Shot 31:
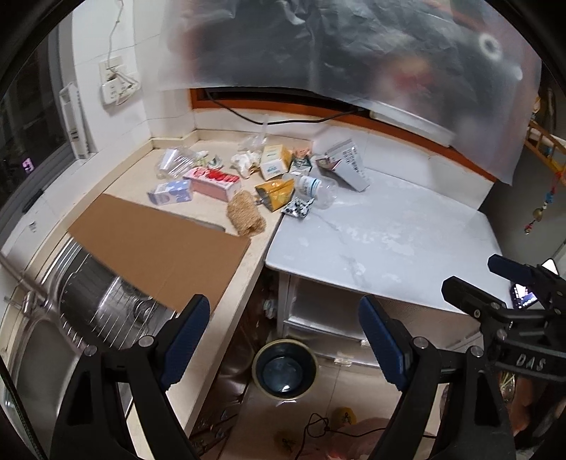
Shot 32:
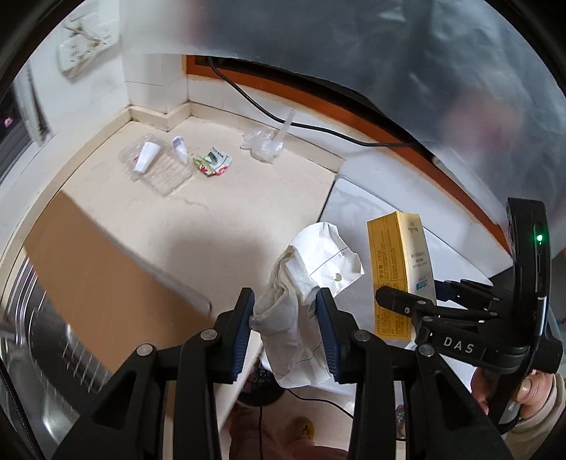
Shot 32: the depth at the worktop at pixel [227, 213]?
35.4 cm
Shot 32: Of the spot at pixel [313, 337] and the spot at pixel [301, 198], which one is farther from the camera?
The spot at pixel [301, 198]
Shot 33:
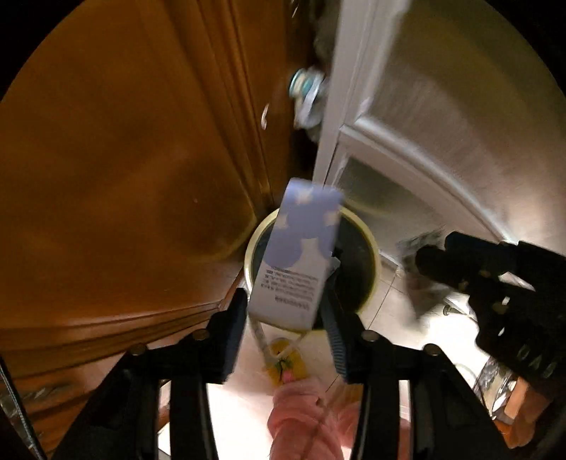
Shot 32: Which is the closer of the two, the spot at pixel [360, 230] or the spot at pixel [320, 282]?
The spot at pixel [320, 282]
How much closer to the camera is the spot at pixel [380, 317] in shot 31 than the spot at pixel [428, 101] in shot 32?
12.6 cm
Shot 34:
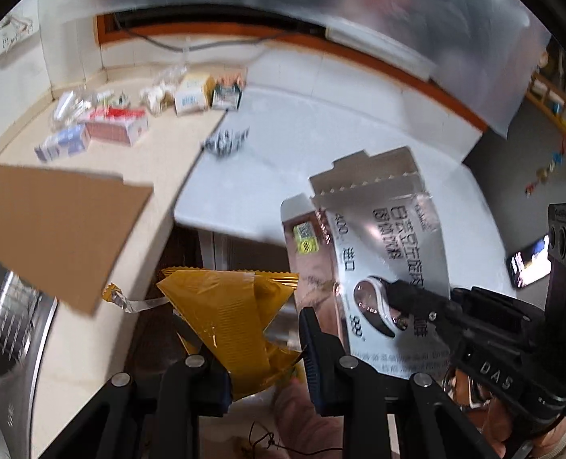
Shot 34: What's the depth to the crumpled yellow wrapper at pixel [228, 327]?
8.4 cm
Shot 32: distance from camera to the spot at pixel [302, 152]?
44.4 cm
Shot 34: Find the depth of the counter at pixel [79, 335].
16.2 cm
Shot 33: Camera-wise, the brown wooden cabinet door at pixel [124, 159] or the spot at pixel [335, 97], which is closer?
The brown wooden cabinet door at pixel [124, 159]
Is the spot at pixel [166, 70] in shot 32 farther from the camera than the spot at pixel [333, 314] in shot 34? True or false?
True
